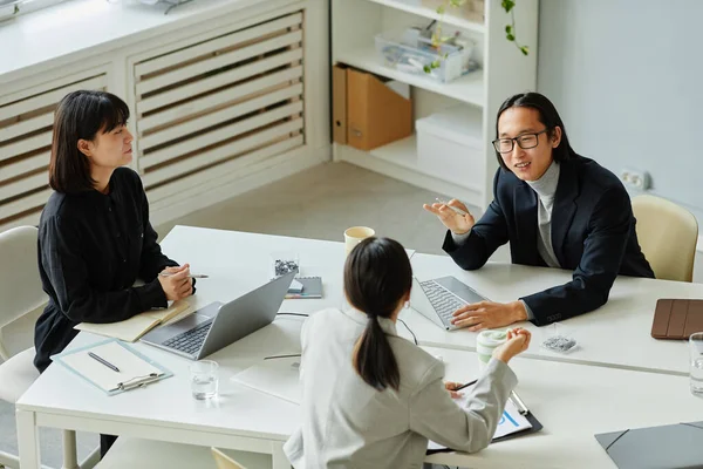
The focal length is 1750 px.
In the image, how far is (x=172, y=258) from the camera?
515cm

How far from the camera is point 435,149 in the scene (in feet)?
26.6

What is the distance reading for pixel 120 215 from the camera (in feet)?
15.9

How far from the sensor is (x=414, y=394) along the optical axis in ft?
11.9

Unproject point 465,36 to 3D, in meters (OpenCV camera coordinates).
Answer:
(0.52, -0.90, 7.99)

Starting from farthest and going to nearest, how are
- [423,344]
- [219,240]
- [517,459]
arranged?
[219,240] > [423,344] > [517,459]

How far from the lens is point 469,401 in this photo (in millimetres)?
3857

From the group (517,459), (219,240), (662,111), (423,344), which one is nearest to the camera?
(517,459)

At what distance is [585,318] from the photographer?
15.1 ft

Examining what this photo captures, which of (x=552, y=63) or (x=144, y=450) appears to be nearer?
(x=144, y=450)

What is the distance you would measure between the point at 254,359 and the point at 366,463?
30.9 inches

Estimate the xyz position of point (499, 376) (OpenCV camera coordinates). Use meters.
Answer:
(0.33, 0.32, 3.92)

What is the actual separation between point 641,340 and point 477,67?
3701mm

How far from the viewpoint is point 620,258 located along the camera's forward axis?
15.6 ft

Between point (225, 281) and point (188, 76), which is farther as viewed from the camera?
point (188, 76)

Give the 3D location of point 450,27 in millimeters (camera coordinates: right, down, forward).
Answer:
(454, -947, 8037)

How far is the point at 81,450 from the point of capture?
18.4ft

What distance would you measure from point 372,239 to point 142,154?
4126mm

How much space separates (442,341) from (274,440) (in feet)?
2.24

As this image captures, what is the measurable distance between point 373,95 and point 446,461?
15.4ft

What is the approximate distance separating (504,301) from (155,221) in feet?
10.9

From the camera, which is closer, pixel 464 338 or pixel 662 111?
pixel 464 338

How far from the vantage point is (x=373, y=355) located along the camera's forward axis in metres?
3.58
